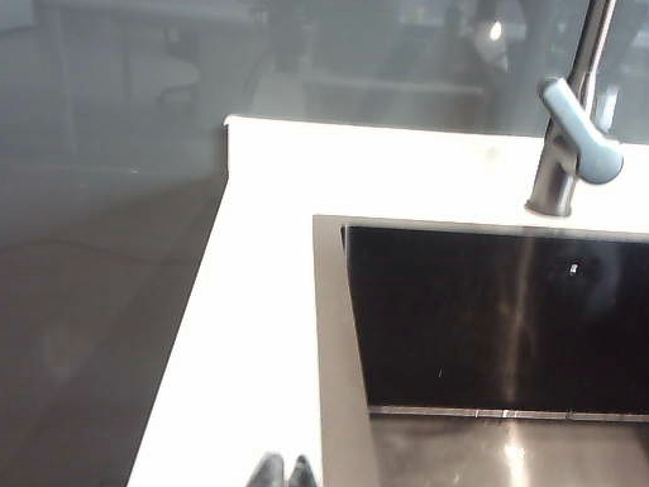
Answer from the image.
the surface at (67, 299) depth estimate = 673 mm.
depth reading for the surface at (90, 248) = 650 mm.
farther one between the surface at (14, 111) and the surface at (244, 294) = The surface at (14, 111).
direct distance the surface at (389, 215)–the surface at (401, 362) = 146 mm.
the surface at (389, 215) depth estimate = 529 mm.
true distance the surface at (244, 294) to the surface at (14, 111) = 370 mm.
